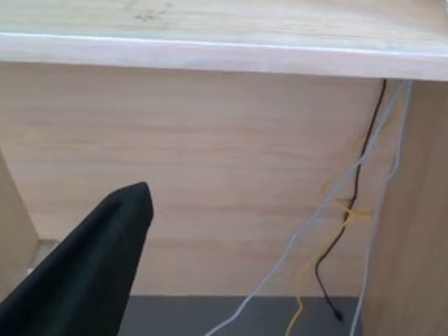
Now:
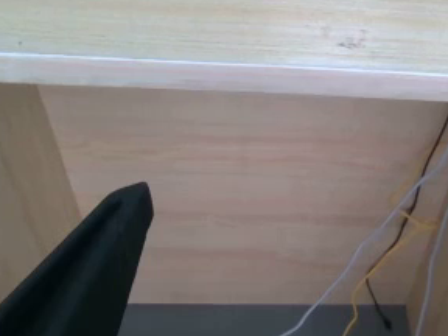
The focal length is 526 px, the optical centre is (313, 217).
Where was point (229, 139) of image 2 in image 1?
[161, 128]
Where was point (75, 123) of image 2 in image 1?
[6, 112]
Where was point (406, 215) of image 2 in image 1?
[346, 206]
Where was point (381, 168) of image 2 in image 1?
[317, 158]
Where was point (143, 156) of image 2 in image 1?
[81, 146]
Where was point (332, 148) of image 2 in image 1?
[265, 138]
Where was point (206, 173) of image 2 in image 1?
[142, 163]
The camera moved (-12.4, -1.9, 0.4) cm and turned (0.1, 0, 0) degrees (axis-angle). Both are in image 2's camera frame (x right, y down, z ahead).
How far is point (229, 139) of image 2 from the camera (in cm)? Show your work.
In image 1: (161, 128)
Lens distortion: small
Without the rotation = (161, 128) rotated by (-0.1, 0, 0) degrees = (161, 129)
Disparity in x = 161 - 229 = -68 px
Pixels from centre = 161 - 313 = -152 px
Depth = (focal length * move right - pixels from centre * move ahead) / disparity = (526 * (-12.4) - (-152) * 0.4) / (-68) = (-6522.4 - (-60.8)) / (-68) = -6461.6 / (-68) = 95.0 cm
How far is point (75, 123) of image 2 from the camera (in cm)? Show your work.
In image 1: (6, 112)
Lens distortion: small
Without the rotation = (6, 112) rotated by (-0.1, 0, 0) degrees = (6, 113)
Disparity in x = 6 - 75 = -69 px
Pixels from centre = 6 - 313 = -307 px
Depth = (focal length * move right - pixels from centre * move ahead) / disparity = (526 * (-12.4) - (-307) * 0.4) / (-69) = (-6522.4 - (-122.8)) / (-69) = -6399.6 / (-69) = 92.7 cm
